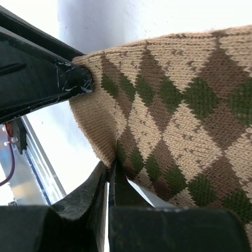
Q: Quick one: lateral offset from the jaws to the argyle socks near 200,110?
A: The TCP must translate sideways to align with the argyle socks near 200,110, by 0.03 m to the right.
